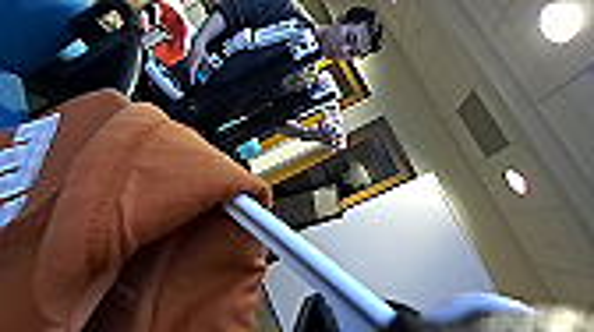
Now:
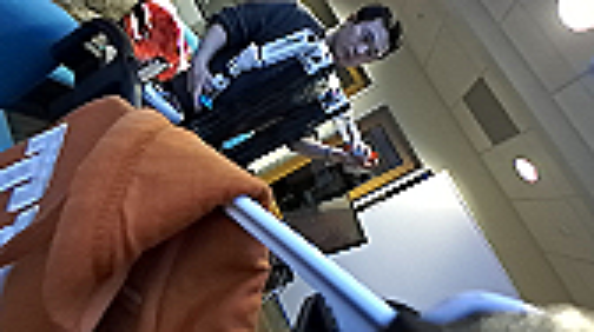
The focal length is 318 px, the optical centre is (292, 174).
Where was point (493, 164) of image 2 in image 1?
[486, 176]
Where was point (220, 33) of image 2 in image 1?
[221, 22]
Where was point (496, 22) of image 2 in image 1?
[487, 38]
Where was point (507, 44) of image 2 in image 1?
[497, 58]
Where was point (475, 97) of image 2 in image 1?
[468, 110]
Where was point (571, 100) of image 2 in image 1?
[555, 113]
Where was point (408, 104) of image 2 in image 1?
[405, 115]
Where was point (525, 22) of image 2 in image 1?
[513, 38]
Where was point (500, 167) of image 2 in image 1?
[492, 180]
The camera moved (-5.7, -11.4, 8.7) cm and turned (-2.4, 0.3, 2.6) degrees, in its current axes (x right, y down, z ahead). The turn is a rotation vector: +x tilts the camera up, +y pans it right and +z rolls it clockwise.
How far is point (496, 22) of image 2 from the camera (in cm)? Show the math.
Match in image 1: (487, 38)
Lens distortion: small
With the camera's turn undone = (487, 38) rotated by (2.4, -0.3, -2.6) degrees = (482, 14)
Parallax in x = 482 - 496 = -14 px
Pixels from centre = 482 - 292 = 190 px
Depth = (focal length * move right - pixels from centre * move ahead) / parallax = (318 * (-5.7) - 190 * 8.7) / (-14) = (-1812.6 - 1653) / (-14) = -3465.6 / (-14) = 247.5 cm
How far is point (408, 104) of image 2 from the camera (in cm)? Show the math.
Match in image 1: (405, 115)
Lens distortion: small
With the camera's turn undone = (405, 115) rotated by (2.4, -0.3, -2.6) degrees = (401, 96)
Parallax in y = 96 - 104 = -8 px, too small to triangulate
Depth by eye ~ 390.9 cm
